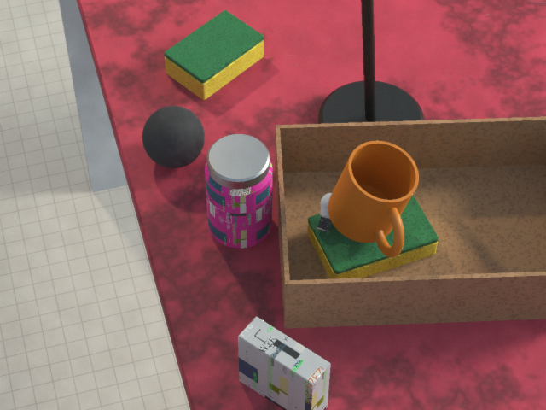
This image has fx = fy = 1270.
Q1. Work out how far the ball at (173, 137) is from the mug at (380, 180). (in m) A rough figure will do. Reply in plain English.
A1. 0.2 m

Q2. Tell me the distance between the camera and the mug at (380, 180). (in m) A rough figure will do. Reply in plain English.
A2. It's roughly 1.3 m from the lens.

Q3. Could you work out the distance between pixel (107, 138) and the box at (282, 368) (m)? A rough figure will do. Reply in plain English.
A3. Just about 1.0 m.

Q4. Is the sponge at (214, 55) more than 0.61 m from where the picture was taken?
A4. yes

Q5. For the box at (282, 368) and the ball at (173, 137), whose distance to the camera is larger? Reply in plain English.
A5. the ball

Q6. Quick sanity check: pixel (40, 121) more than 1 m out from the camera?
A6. yes

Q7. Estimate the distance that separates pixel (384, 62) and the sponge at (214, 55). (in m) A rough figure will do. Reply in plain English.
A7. The distance is about 0.2 m.

